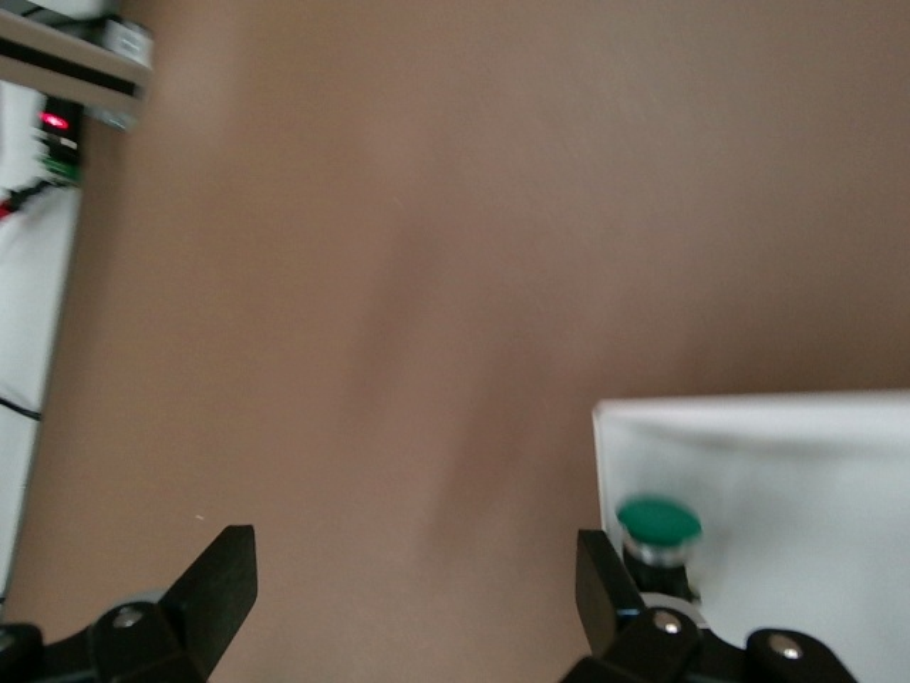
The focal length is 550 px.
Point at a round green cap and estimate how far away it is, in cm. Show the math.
Pixel: (656, 520)
Opposite edges: (620, 522), (698, 522)
Apparent size = 698 - 620 = 78 px
Real size ~ 4.2 cm
Distance from the camera = focal length * real size / apparent size = 550 * 4.2 / 78 = 29.6 cm
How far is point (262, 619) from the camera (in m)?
0.47
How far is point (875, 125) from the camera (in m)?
0.29
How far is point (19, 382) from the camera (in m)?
0.50
